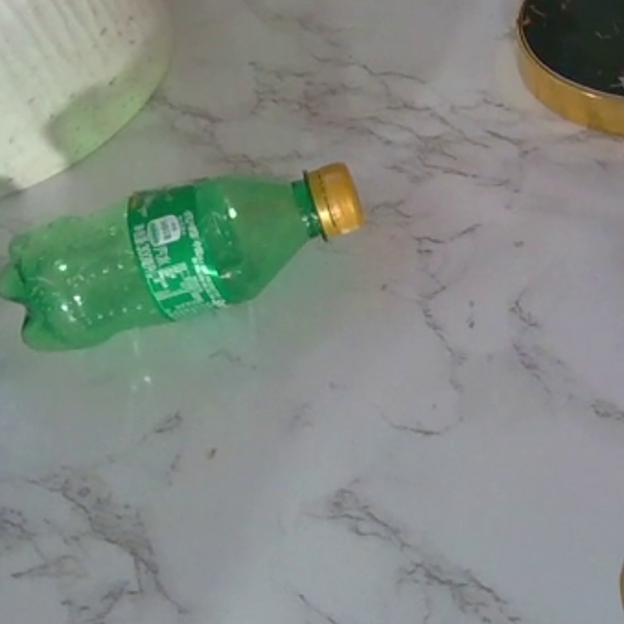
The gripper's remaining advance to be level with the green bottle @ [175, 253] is 20.1cm.
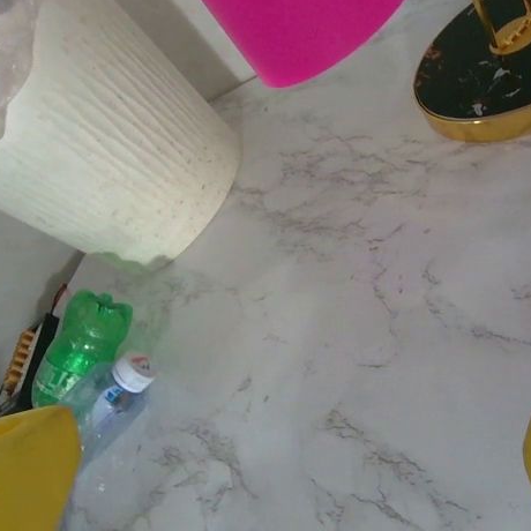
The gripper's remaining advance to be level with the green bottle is 28.2cm.
